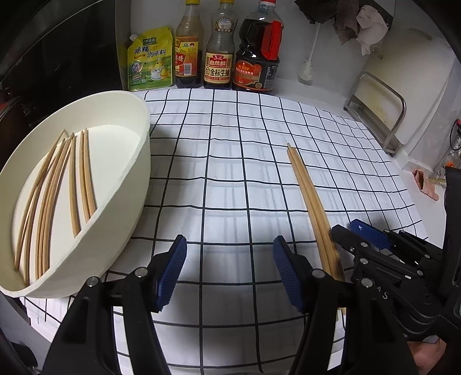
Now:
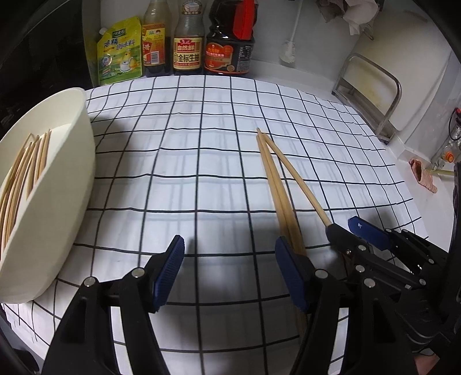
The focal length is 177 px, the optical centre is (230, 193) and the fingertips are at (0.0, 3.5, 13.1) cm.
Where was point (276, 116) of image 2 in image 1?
[300, 132]
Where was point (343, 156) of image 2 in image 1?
[355, 168]
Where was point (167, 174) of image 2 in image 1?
[219, 179]
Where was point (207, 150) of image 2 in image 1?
[250, 160]
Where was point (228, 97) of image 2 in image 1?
[258, 113]
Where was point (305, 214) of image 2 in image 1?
[328, 214]
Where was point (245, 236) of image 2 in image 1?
[285, 229]
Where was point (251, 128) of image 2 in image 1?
[281, 142]
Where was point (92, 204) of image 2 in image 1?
[147, 201]
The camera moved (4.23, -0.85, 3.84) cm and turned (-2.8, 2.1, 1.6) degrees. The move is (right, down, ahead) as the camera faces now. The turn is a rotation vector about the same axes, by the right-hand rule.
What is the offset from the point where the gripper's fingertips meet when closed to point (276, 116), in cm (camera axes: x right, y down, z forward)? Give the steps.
Match in image 1: (300, 132)
Lens distortion: too large to triangulate
Depth by eye ≈ 25.9 cm
Right of the camera ≈ 7.5 cm
Down from the camera ≈ -12.4 cm
Offset = (right, down, depth) − fingertips = (7.5, -12.4, 25.9) − (0.0, 3.5, 13.1) = (7.5, -15.9, 12.8) cm
If I closed now, would that point be between the fingertips? no
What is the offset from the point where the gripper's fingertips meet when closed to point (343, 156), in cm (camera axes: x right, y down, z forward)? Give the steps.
Match in image 1: (355, 168)
Lens distortion: too large to triangulate
Depth by eye ≈ 23.3 cm
Right of the camera ≈ 17.8 cm
Down from the camera ≈ -5.9 cm
Offset = (right, down, depth) − fingertips = (17.8, -5.9, 23.3) − (0.0, 3.5, 13.1) = (17.8, -9.4, 10.2) cm
If I closed now, would that point be between the fingertips? no
